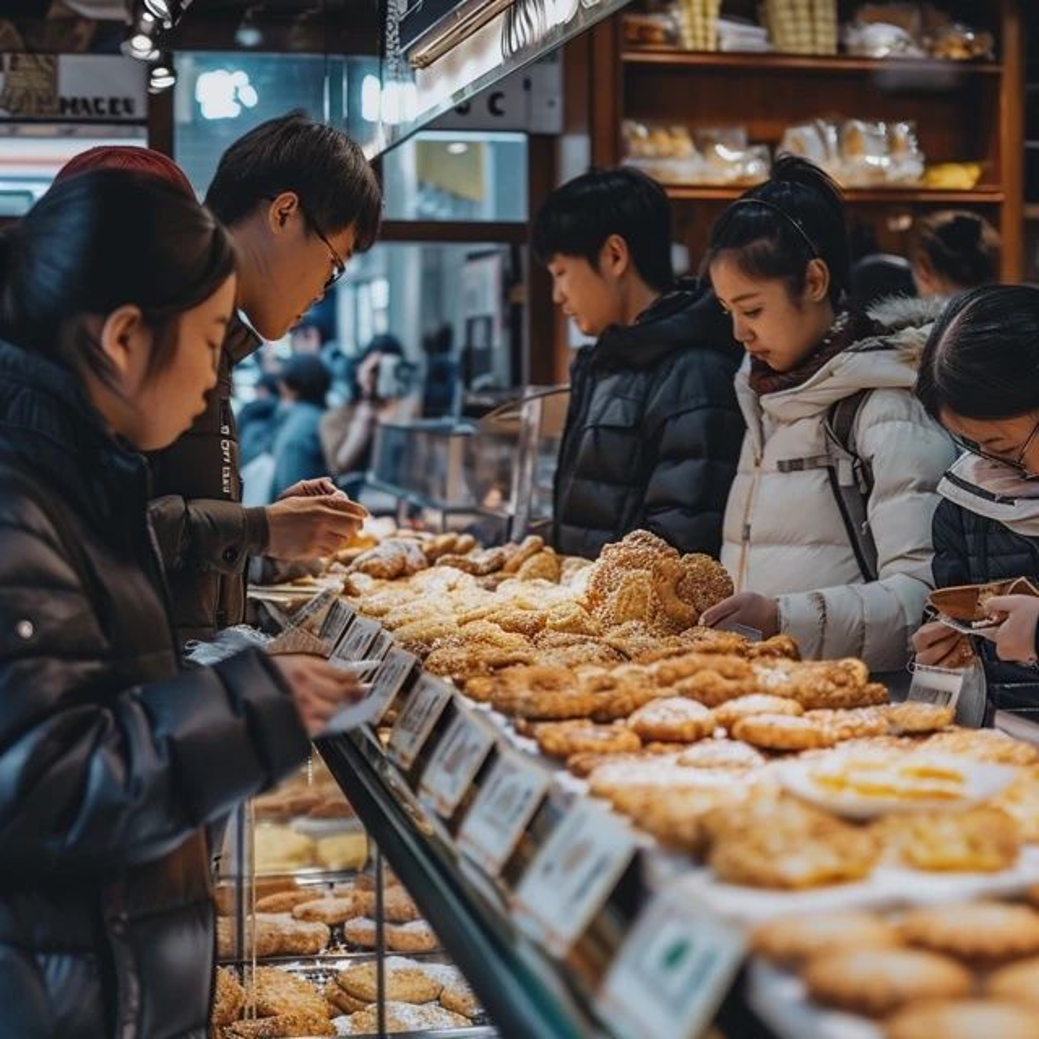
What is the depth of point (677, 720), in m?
2.037
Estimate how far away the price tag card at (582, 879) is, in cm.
149.1
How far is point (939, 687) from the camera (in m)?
2.369
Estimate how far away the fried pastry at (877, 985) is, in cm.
121.4
